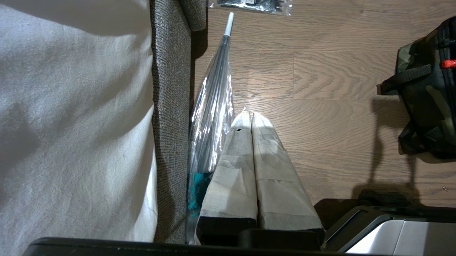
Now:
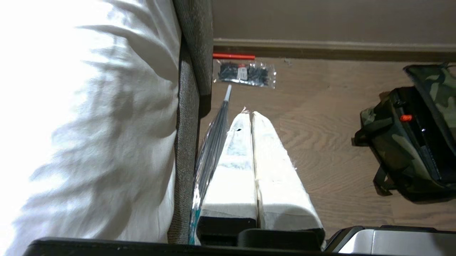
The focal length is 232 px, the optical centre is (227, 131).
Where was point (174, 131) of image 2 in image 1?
[150, 107]
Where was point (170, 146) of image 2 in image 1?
[144, 135]
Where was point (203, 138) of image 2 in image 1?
[200, 85]
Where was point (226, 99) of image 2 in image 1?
[226, 34]
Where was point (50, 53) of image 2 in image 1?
out of view
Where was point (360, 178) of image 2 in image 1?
[383, 132]
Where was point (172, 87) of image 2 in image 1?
[139, 43]
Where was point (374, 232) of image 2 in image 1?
[404, 223]
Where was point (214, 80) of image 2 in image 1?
[211, 5]
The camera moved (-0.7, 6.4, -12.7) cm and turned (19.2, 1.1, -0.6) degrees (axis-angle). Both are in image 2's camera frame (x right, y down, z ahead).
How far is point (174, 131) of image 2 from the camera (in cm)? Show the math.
In image 1: (150, 107)
Lens distortion: small
Corrected for the turn = (150, 107) rotated by (-19.2, -1.1, 0.6) degrees = (143, 185)
Disparity in y = 185 − 131 = 54 px
Pixels from centre = 185 − 131 = 54 px
Depth = (focal length × move down − pixels from centre × move ahead) ÷ disparity = (232 × 6.4 − 54 × (-12.7)) ÷ 54 = (1484.8 − (-685.8)) ÷ 54 = 2170.6 ÷ 54 = 40.2 cm
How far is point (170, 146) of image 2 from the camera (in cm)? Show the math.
In image 1: (144, 135)
Lens distortion: small
Corrected for the turn = (144, 135) rotated by (-19.2, -1.1, 0.6) degrees = (133, 216)
Disparity in y = 216 − 146 = 70 px
Pixels from centre = 216 − 131 = 85 px
Depth = (focal length × move down − pixels from centre × move ahead) ÷ disparity = (232 × 6.4 − 85 × (-12.7)) ÷ 70 = (1484.8 − (-1079.5)) ÷ 70 = 2564.3 ÷ 70 = 36.6 cm
